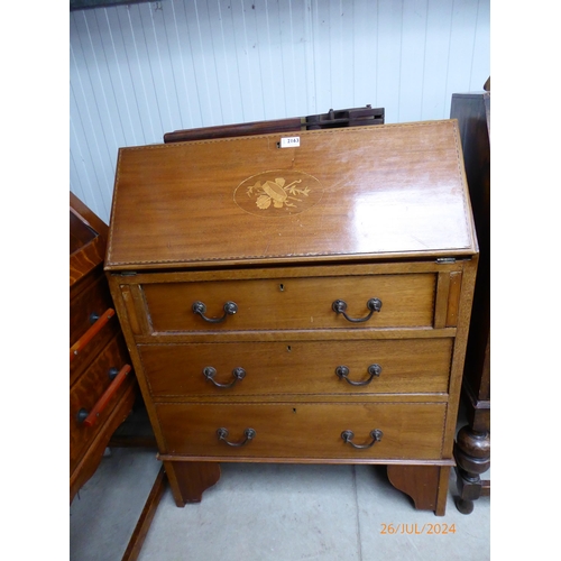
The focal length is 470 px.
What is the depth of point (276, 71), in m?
1.349
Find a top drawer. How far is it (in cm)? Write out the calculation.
Location: (293, 302)
Edge pixels: (147, 306), (432, 300)
Size in the image = sqrt((432 - 147)**2 + (306 - 300)**2) = 285 px
True size ~ 59.3 cm
Distance from the camera = focal length * true size / size in the image = 470 * 59.3 / 285 = 97.8 cm
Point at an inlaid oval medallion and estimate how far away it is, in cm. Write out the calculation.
Location: (278, 193)
Edge pixels: (233, 196), (322, 190)
Size in the image = sqrt((322 - 233)**2 + (196 - 190)**2) = 89 px
True size ~ 18.5 cm
Distance from the camera = focal length * true size / size in the image = 470 * 18.5 / 89 = 97.7 cm
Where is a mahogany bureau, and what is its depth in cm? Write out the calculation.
Location: (297, 299)
Edge pixels: (112, 204), (459, 383)
Size in the image = sqrt((459 - 112)**2 + (383 - 204)**2) = 390 px
True size ~ 82.9 cm
Distance from the camera = focal length * true size / size in the image = 470 * 82.9 / 390 = 99.9 cm
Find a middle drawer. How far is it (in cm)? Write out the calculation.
Location: (297, 367)
Edge pixels: (145, 369), (448, 365)
Size in the image = sqrt((448 - 145)**2 + (369 - 365)**2) = 303 px
True size ~ 67.8 cm
Distance from the camera = focal length * true size / size in the image = 470 * 67.8 / 303 = 105.2 cm
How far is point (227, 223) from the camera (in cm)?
97.4
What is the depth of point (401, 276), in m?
0.933
